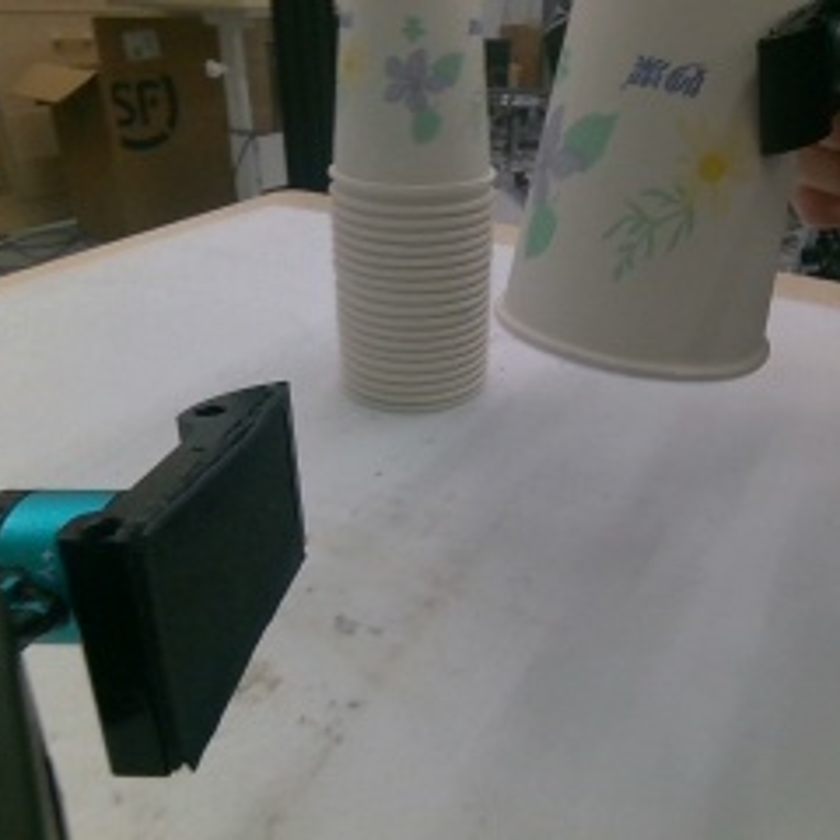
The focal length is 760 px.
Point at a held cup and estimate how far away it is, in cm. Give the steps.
Pixel: (645, 194)
Endpoints: (538, 164), (784, 197)
Size in the image = √((784 − 538)² + (197 − 164)²) = 248 px
Physical size ≈ 5.4 cm
Depth = focal length × physical size ÷ size in the image = 760 × 5.4 ÷ 248 = 16.5 cm
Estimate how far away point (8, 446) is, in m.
0.312
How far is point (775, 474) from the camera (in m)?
0.326
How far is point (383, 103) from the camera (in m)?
0.294
